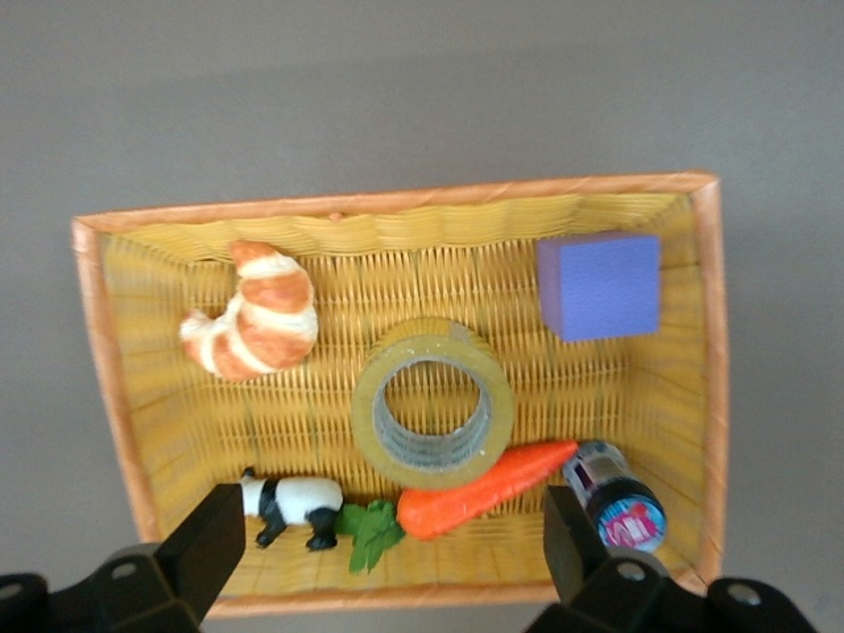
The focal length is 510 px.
For a two-finger grasp, how wide is the tape? No need to be exact. Reply in plain English.
Answer:
11 cm, roughly.
What's the depth of the croissant in this frame? No need to be exact. Reply in plain English.
Answer:
Roughly 33 cm from the viewpoint.
